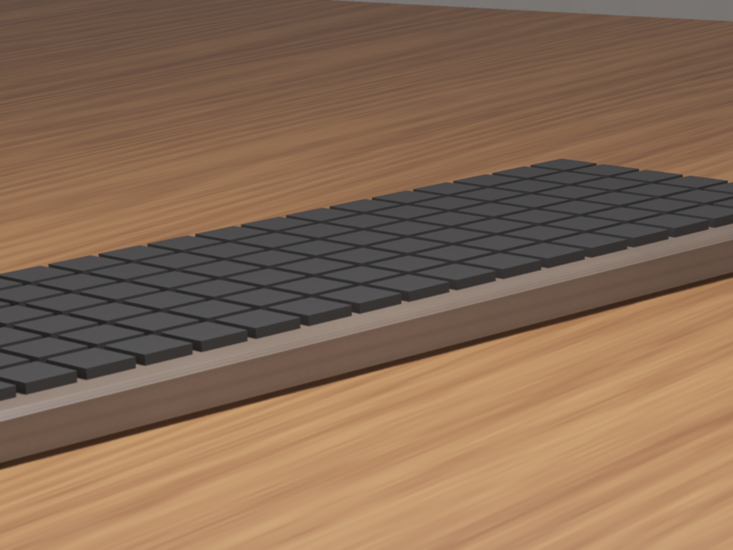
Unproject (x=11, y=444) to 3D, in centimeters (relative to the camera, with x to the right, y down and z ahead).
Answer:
(-8.5, 4.1, 70.2)

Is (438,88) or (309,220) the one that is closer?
(309,220)

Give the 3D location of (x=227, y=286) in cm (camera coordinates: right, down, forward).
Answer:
(-3.9, 0.3, 81.8)

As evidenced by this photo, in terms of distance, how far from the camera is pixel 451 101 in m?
1.26

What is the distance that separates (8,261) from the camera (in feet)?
3.11

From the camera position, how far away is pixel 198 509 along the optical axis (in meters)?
0.66

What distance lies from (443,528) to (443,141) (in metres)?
0.53

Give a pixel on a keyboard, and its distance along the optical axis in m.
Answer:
(338,294), 0.804 m

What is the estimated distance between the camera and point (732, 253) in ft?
2.92

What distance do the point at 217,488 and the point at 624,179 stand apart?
0.32 metres

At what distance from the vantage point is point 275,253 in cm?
86.3

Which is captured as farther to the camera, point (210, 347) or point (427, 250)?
point (427, 250)

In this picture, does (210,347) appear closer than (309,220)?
Yes

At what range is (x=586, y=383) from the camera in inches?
30.24

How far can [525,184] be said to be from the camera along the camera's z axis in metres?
0.96

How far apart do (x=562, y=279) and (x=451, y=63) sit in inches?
21.92

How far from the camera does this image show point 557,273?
2.750 feet
